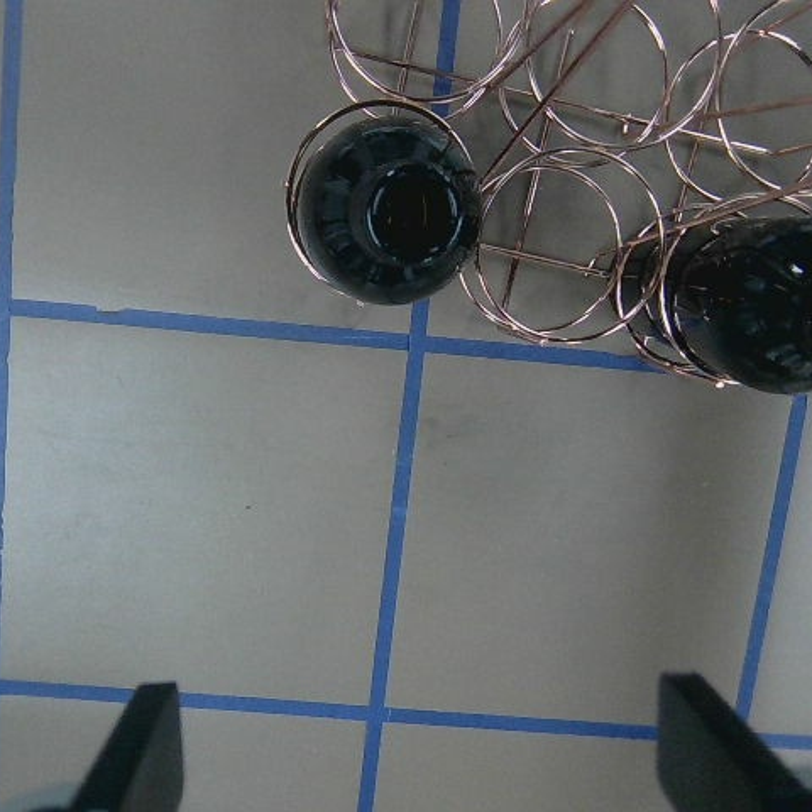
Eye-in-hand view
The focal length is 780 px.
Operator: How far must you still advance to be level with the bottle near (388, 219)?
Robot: 5.1 cm
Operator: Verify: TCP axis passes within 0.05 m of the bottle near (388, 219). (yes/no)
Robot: No
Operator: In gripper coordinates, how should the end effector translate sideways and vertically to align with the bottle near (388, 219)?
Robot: Left 0.4 cm; up 10.3 cm
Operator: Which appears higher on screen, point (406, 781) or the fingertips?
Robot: The fingertips
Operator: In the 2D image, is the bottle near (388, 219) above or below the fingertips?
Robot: Above
